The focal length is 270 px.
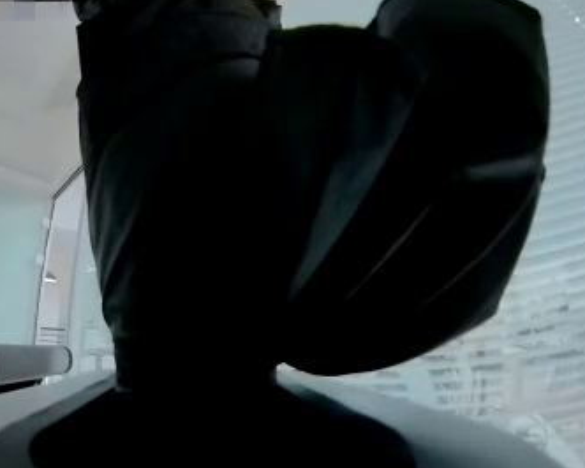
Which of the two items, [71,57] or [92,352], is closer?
[92,352]

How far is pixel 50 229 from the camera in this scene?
1.537 metres

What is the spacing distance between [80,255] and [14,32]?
1893 millimetres

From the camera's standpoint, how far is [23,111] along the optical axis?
141.5cm

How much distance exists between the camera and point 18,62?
1178mm

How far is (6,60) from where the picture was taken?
108.5cm

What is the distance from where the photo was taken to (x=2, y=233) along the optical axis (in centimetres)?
122.5

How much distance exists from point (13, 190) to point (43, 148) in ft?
1.554

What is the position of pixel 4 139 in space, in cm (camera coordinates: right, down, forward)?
(-224.7, -82.3, 128.3)

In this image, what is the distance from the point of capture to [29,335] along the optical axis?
1268 mm

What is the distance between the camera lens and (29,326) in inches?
50.51

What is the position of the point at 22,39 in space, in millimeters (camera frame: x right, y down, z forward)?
(-1905, -1562, 1074)

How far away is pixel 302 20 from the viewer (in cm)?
75.7

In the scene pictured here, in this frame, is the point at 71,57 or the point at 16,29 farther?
the point at 71,57

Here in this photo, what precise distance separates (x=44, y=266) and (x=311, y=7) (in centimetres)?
231.4

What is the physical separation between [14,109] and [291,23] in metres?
2.393
